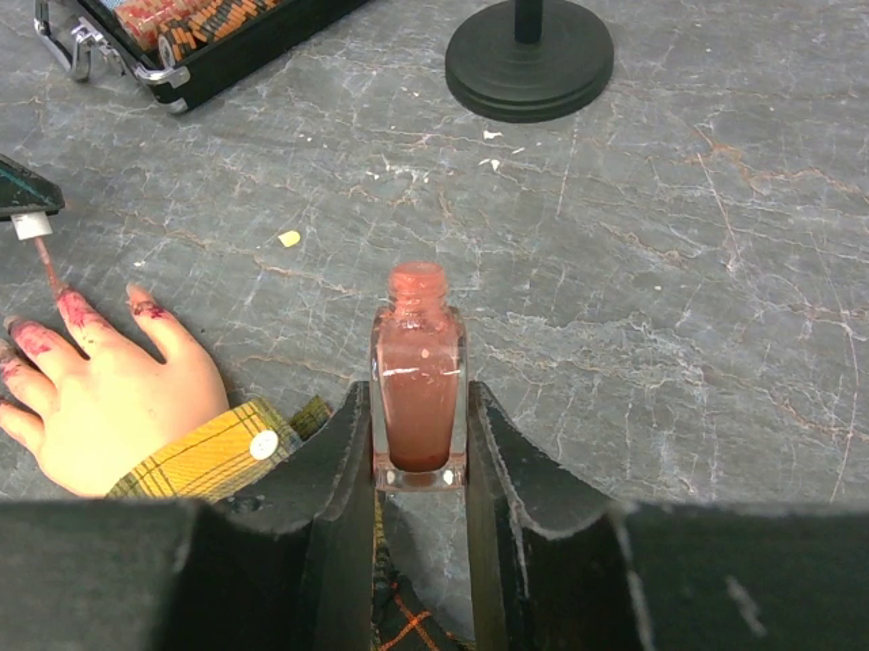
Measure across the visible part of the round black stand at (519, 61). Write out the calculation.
Actual size ≈ 10.6 cm
Opposite edges: (446, 61), (613, 61)
Size in pixels = 613 − 446 = 167 px
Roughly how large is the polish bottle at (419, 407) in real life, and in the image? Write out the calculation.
Actual size ≈ 4.8 cm
Opposite edges: (419, 262), (419, 490)
Size in pixels = 490 − 262 = 228 px
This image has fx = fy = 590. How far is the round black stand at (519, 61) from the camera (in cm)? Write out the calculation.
Distance = focal length × actual size / size in pixels = 590 × 10.6 / 167 = 37.4 cm
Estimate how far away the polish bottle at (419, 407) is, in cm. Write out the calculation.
Distance = focal length × actual size / size in pixels = 590 × 4.8 / 228 = 12.4 cm
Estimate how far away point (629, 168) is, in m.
0.339
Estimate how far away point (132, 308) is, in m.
0.312
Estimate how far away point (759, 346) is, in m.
0.276
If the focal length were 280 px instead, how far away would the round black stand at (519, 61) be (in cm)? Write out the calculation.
Distance = focal length × actual size / size in pixels = 280 × 10.6 / 167 = 17.8 cm
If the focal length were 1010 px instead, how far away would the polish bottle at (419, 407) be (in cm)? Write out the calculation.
Distance = focal length × actual size / size in pixels = 1010 × 4.8 / 228 = 21.3 cm
